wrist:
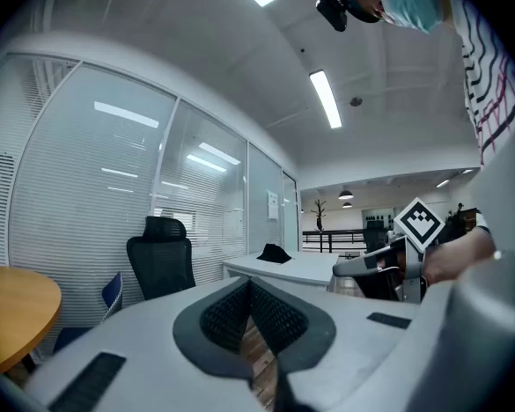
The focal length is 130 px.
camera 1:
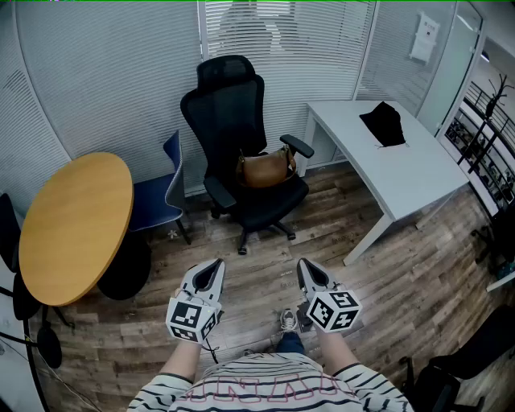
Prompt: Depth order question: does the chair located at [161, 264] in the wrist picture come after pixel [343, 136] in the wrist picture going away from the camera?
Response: nope

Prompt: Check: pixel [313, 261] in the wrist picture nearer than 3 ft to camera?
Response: nope

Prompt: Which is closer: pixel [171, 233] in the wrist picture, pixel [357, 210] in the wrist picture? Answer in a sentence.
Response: Between pixel [357, 210] in the wrist picture and pixel [171, 233] in the wrist picture, the nearer to the camera turns out to be pixel [171, 233] in the wrist picture.

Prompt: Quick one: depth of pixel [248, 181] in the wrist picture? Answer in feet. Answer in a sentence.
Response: The image puts pixel [248, 181] in the wrist picture at a depth of 5.8 ft.

